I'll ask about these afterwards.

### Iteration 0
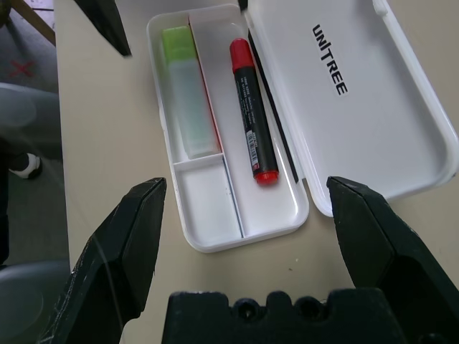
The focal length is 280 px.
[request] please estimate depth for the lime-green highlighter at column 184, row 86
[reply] 22.3 centimeters
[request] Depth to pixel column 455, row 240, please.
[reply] 20.0 centimeters
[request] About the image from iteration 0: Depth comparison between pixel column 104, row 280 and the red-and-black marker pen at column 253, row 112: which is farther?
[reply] the red-and-black marker pen at column 253, row 112
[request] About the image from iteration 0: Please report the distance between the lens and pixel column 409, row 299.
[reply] 7.5 centimeters

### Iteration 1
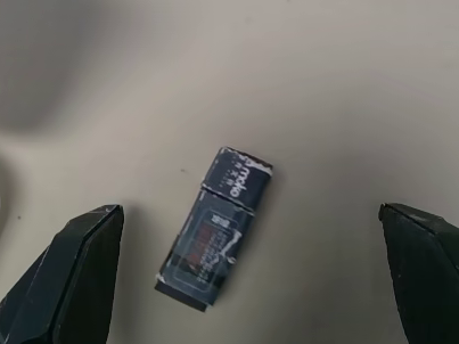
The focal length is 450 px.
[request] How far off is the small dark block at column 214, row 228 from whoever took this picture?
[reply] 11.5 centimeters
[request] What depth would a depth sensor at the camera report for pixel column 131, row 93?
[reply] 13.6 centimeters
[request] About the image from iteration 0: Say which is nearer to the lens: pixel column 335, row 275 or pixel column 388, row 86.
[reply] pixel column 388, row 86
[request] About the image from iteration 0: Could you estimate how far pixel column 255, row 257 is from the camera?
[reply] 19.5 centimeters
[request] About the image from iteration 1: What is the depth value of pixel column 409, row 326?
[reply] 10.3 centimeters
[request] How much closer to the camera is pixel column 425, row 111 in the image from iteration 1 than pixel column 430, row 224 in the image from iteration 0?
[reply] 5.9 centimeters
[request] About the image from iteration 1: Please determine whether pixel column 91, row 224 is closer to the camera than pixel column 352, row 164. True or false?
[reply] true
